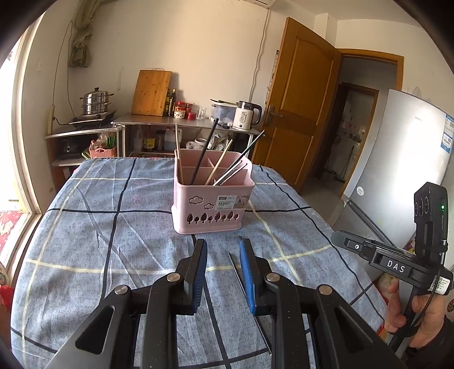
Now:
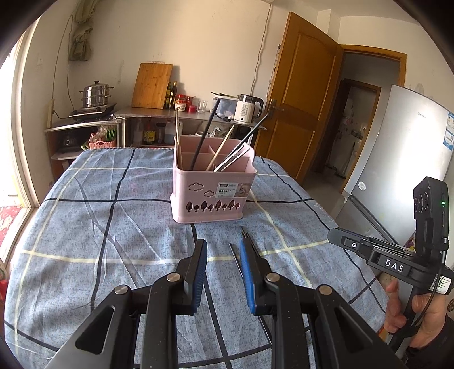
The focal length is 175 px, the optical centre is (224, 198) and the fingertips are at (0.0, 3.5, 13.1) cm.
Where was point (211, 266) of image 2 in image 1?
[211, 276]
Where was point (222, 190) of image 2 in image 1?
[221, 203]
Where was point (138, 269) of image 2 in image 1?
[142, 278]
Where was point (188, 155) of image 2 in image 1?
[189, 169]
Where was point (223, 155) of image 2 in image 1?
[222, 169]
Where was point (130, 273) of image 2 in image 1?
[134, 282]
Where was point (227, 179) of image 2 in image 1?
[226, 192]
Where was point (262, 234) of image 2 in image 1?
[260, 244]
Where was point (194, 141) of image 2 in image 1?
[195, 155]
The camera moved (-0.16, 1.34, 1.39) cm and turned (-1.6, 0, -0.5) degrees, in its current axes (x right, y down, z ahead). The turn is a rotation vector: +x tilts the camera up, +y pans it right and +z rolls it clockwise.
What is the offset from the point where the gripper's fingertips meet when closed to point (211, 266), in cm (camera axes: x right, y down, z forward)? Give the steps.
In image 1: (211, 276)
Lens distortion: small
Corrected for the turn = (211, 276) rotated by (1.6, 0, 0.5) degrees = (211, 270)
Parallax in y = 270 - 266 = 4 px, too small to triangulate
Depth ≈ 25.7 cm
Right of the camera ≈ -2.1 cm
Down from the camera ≈ 10.6 cm
From the fingertips = (right, down, depth) - fingertips = (-2.1, 10.6, 25.7) - (0.0, 3.5, 13.1) = (-2.1, 7.1, 12.6) cm
Between the fingers? no
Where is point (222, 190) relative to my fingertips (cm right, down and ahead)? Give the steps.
In image 1: (221, 203)
Lens distortion: small
Corrected for the turn = (221, 203) rotated by (1.6, 0, 0.5) degrees = (221, 198)
Parallax in y = 198 - 190 = 8 px, too small to triangulate
Depth ≈ 31.5 cm
Right of the camera ≈ -0.5 cm
Down from the camera ≈ -1.5 cm
From the fingertips = (right, down, depth) - fingertips = (-0.5, -1.5, 31.5) - (0.0, 3.5, 13.1) = (-0.5, -5.0, 18.4) cm
Between the fingers? no
